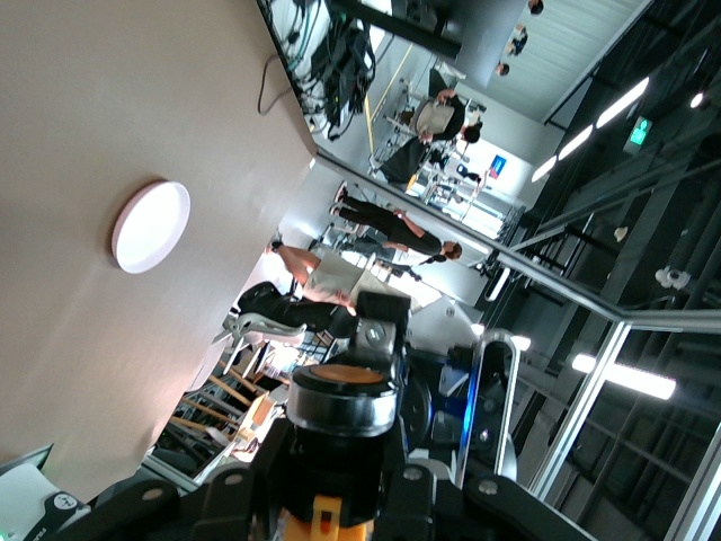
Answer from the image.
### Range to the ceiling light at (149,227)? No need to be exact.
81 centimeters

